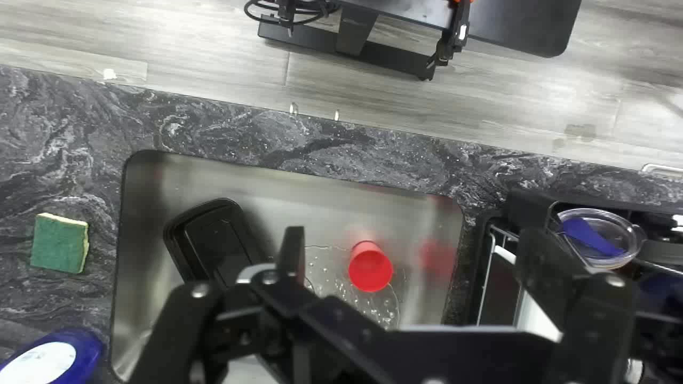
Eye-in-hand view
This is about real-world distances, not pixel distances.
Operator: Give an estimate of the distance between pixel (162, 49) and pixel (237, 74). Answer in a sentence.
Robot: As the crow flies, pixel (162, 49) to pixel (237, 74) is 27.0 cm.
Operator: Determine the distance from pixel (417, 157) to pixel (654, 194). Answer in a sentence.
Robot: Between pixel (417, 157) and pixel (654, 194), the distance is 38.1 cm.
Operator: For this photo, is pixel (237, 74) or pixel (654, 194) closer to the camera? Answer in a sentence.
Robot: Comparing pixel (237, 74) and pixel (654, 194), the smaller distance from the camera belongs to pixel (654, 194).
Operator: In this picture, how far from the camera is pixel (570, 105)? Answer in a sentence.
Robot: In this image, the depth of pixel (570, 105) is roughly 144.7 cm.
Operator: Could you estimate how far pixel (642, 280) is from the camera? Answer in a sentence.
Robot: Measured from the camera, pixel (642, 280) is 51.3 cm away.
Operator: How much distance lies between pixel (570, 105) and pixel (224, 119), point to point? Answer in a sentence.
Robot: From pixel (570, 105) to pixel (224, 119) it is 136.1 cm.
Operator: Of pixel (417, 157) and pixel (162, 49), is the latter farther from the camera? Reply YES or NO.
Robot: YES
